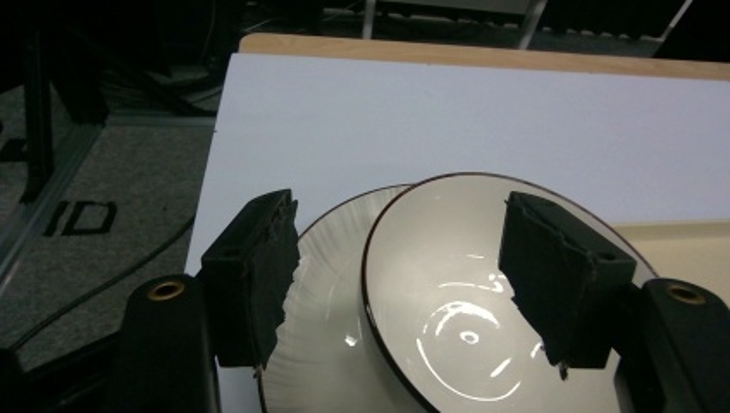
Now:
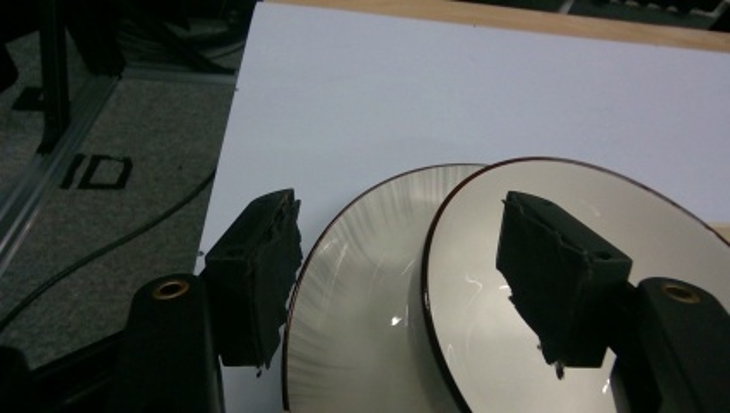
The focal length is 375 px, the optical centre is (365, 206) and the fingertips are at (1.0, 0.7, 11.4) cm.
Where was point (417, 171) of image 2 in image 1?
[374, 191]
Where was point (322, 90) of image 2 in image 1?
[293, 128]
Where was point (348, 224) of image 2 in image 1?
[313, 240]
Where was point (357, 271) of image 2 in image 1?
[322, 279]
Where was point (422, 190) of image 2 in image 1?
[378, 208]
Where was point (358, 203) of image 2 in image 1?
[321, 222]
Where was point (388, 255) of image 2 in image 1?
[350, 266]
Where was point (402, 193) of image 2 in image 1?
[360, 212]
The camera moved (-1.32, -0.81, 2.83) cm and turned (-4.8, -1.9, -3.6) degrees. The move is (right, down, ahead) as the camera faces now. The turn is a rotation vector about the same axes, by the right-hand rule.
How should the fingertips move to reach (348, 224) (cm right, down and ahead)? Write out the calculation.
In image 1: (313, 240)
Lens distortion: small
Without the rotation = (313, 240) rotated by (4.8, 1.9, 3.6) degrees = (325, 206)
Shift in x = 325 − 348 = -23 px
Pixels from centre = 325 − 365 = -40 px
Depth = (focal length × move right − pixels from centre × move ahead) / shift = (375 × (-1.32) − (-40) × 2.83) / (-23) = (-495 − (-113.2)) / (-23) = -381.8 / (-23) = 16.6 cm
Right of the camera = (x − centre x) × depth / focal length = (348 − 365) × 16.6 / 375 = -0.8 cm
Down from the camera = (y − centre y) × depth / focal length = (224 − 206) × 16.6 / 375 = 0.8 cm
From the fingertips = (right, down, depth) − fingertips = (-0.8, 0.8, 16.6) − (1.0, 0.7, 11.4) = (-1.8, 0.1, 5.2) cm
If I closed now, would that point be between the fingertips? no
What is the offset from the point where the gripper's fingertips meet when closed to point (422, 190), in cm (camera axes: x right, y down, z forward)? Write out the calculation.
In image 1: (378, 208)
Lens distortion: small
Without the rotation = (378, 208) rotated by (4.8, 1.9, 3.6) degrees = (391, 178)
Shift in x = 391 − 422 = -31 px
Pixels from centre = 391 − 365 = 26 px
Depth = (focal length × move right − pixels from centre × move ahead) / shift = (375 × (-1.32) − 26 × 2.83) / (-31) = (-495 − 73.58) / (-31) = -568.58 / (-31) = 18.3 cm
Right of the camera = (x − centre x) × depth / focal length = (422 − 365) × 18.3 / 375 = 2.8 cm
Down from the camera = (y − centre y) × depth / focal length = (190 − 206) × 18.3 / 375 = -0.8 cm
From the fingertips = (right, down, depth) − fingertips = (2.8, -0.8, 18.3) − (1.0, 0.7, 11.4) = (1.8, -1.5, 6.9) cm
If I closed now, would that point be between the fingertips? no
